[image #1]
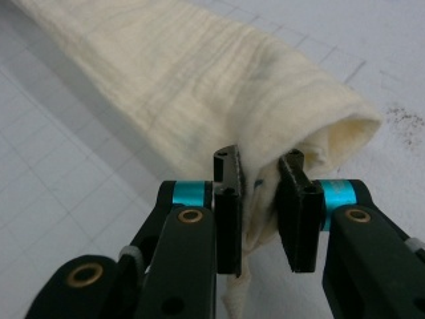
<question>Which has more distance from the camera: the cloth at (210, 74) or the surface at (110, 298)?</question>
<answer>cloth at (210, 74)</answer>
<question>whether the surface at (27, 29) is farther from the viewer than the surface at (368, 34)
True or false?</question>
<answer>True</answer>
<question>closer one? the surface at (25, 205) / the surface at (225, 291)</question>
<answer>surface at (225, 291)</answer>
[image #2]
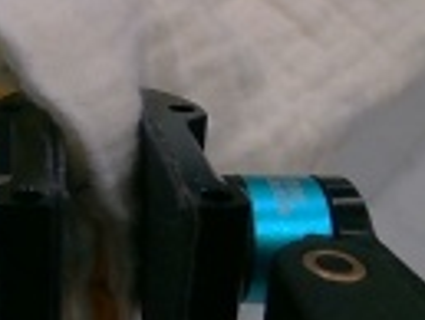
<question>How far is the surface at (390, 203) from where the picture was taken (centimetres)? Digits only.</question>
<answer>18.7</answer>
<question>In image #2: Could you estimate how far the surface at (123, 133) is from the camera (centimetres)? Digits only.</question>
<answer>9.8</answer>
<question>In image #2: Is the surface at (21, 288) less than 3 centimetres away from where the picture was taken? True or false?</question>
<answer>False</answer>
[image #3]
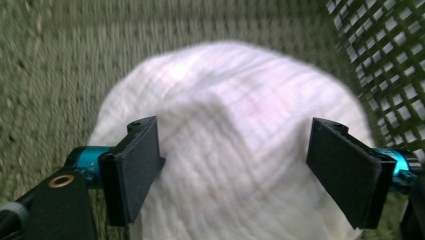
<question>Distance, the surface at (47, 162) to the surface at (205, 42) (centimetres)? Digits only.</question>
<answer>14.0</answer>
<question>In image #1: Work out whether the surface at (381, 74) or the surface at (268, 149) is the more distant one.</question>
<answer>surface at (381, 74)</answer>
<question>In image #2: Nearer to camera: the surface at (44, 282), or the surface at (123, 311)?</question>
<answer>surface at (44, 282)</answer>
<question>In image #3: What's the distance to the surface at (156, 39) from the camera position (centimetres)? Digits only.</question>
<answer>17.6</answer>
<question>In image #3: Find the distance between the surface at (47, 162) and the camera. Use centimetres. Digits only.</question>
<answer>13.5</answer>
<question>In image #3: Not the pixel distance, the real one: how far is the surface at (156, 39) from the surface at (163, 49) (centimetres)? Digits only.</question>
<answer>1.1</answer>
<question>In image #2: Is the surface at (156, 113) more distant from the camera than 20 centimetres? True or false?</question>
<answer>False</answer>
